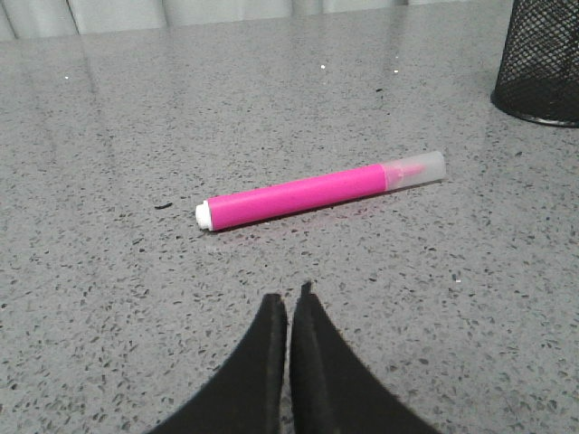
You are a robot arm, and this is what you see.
The z-distance from the camera to point (2, 144) is 12 inches.
From where the picture was taken, point (466, 382) is about 6 inches away.
Between point (382, 406) and point (543, 349), the one lying at greater depth is point (543, 349).
Point (208, 231) lies at roughly 9 inches from the camera.
